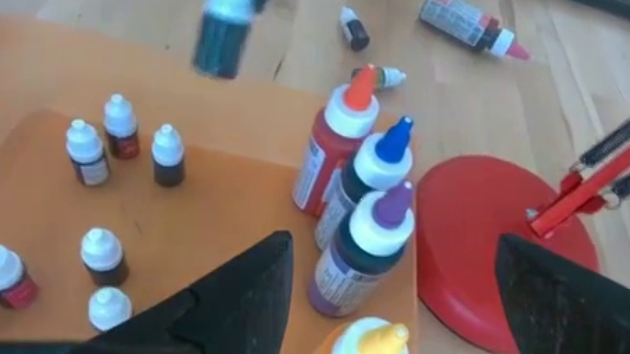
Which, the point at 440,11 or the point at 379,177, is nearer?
the point at 379,177

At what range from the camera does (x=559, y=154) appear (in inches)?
15.88

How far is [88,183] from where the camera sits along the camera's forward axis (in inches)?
11.12

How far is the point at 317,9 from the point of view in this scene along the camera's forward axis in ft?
1.45

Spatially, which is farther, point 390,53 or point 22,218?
point 390,53

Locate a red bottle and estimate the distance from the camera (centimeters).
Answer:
(464,18), 44.2 centimeters

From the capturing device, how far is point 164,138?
0.871ft

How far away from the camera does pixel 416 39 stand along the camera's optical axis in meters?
0.45

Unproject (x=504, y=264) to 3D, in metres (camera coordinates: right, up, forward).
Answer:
(0.042, -0.019, 0.095)

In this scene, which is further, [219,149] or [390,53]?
[390,53]

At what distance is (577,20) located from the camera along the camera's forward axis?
1.846ft

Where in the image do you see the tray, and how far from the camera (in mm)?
[20,86], 300 mm

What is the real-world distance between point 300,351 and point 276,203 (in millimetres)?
98

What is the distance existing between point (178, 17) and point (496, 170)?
0.29 metres

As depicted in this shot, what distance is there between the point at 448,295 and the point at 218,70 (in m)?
0.19

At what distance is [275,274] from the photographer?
3.48 inches

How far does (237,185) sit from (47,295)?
0.402 ft

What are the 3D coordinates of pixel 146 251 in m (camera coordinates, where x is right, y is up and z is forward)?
(-0.097, -0.044, 0.269)

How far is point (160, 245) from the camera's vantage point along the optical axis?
0.895ft
